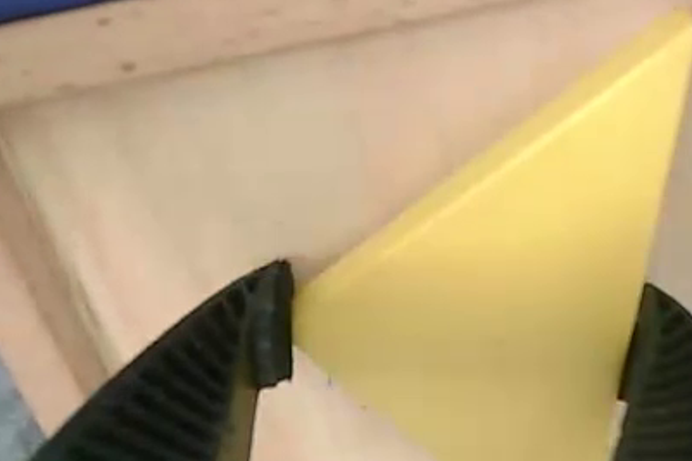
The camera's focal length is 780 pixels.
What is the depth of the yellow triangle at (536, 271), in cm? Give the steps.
Actual size ≈ 3.9 cm
Edges: (372, 236), (638, 293)
Size in the image = √((638 − 372)² + (293 − 236)²) = 272 px
Depth = focal length × actual size / size in the image = 780 × 3.9 / 272 = 11.2 cm
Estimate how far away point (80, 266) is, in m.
0.134
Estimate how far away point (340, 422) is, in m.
0.149
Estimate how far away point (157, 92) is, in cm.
12.1
